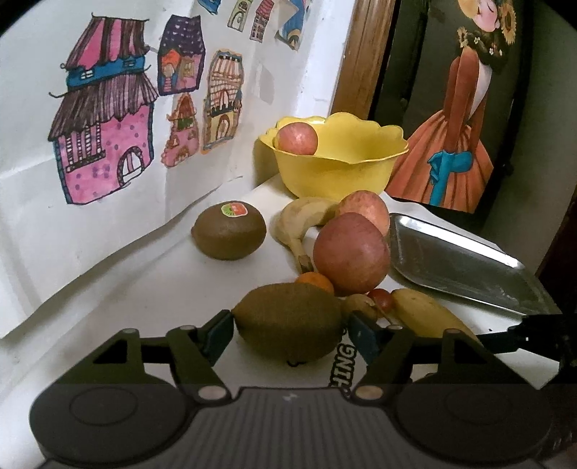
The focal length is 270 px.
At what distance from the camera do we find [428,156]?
77.7 centimetres

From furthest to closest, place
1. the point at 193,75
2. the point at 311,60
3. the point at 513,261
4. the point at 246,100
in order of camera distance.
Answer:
1. the point at 311,60
2. the point at 513,261
3. the point at 246,100
4. the point at 193,75

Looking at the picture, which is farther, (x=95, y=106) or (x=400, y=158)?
(x=400, y=158)

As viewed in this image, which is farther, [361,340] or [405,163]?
[405,163]

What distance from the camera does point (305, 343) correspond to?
0.137 m

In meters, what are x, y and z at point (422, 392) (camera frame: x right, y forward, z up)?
(0.032, 0.053, -0.035)

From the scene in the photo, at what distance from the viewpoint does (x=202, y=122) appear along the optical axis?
0.673ft

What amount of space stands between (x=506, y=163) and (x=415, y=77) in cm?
71.0

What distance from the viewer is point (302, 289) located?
0.501ft

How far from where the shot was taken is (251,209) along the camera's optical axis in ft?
0.741

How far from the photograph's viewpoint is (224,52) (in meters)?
0.192

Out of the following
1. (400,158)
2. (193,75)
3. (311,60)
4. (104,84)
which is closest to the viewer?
(104,84)

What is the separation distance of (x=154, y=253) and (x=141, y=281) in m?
0.031

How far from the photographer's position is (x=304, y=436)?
43 mm

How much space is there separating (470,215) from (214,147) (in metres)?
1.181

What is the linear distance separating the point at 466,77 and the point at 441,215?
22.05 inches

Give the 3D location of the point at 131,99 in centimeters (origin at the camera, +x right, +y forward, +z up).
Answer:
(-9.7, 12.3, 9.2)

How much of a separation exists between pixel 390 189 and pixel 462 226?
0.512m

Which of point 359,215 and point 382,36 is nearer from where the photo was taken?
point 359,215

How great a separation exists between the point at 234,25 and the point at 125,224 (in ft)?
0.677

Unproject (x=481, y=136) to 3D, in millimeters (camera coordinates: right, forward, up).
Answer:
(744, 778, 445)

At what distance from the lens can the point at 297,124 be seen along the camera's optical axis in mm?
351

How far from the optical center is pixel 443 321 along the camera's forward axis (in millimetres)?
175
